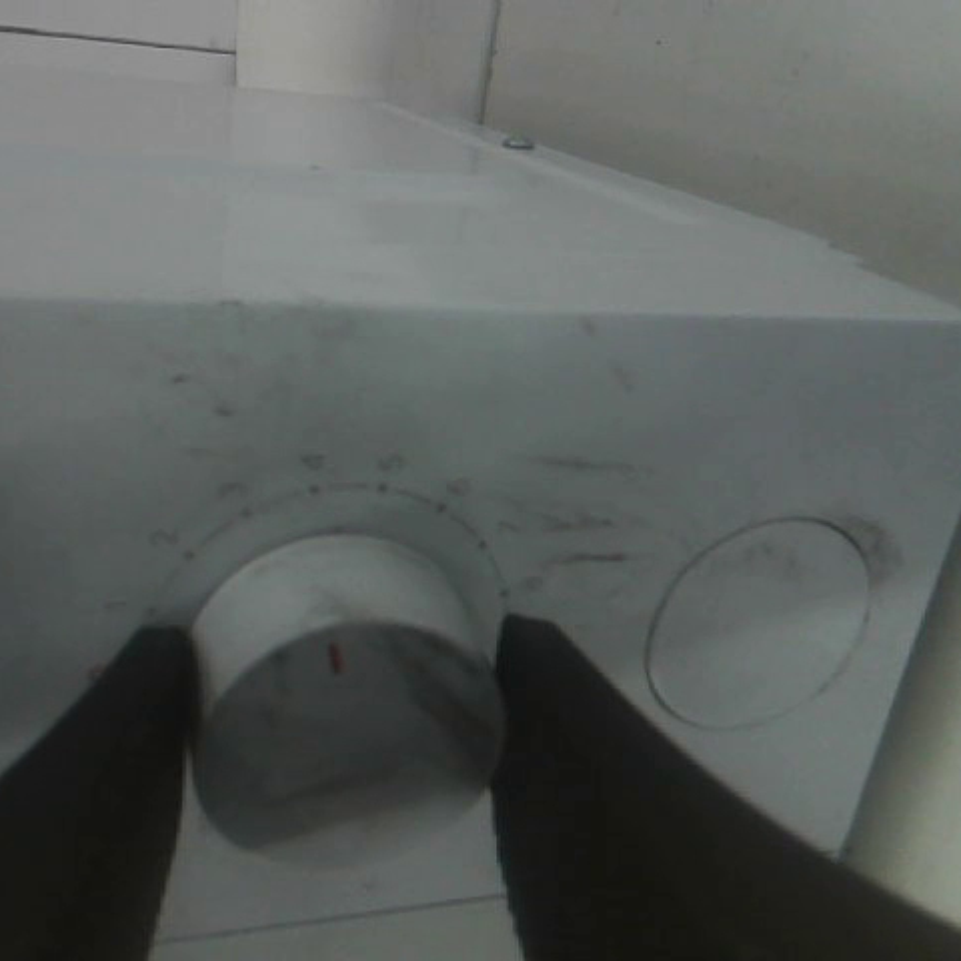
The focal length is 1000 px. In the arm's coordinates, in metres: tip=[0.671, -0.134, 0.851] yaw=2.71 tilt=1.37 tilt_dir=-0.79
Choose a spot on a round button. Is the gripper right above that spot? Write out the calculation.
Round button: pixel (759, 625)
Going straight down, the gripper lands at: (336, 701)
Offset right in the image ≈ -0.007 m, after correcting for the viewing angle (in raw pixels, the point is right of the landing spot)
Offset up in the image ≈ 0.005 m
Image right, in the arm's axes = (cos(yaw), sin(yaw)) = (cos(2.71), sin(2.71)) = (-0.908, 0.418)
Image up, in the arm's axes = (-sin(yaw), cos(yaw)) = (-0.418, -0.908)
Move = offset right × image right + offset up × image up = -0.007 × (-0.908, 0.418) + 0.005 × (-0.418, -0.908) = (0.004, -0.007) m
Goal = tip + move = (0.671, -0.134) + (0.004, -0.007) = (0.675, -0.141) m
Length of the move = √(0.004² + (-0.007)²) = 0.008 m
Lined up (within 0.02 m)? 0.008 < 0.02, so yes
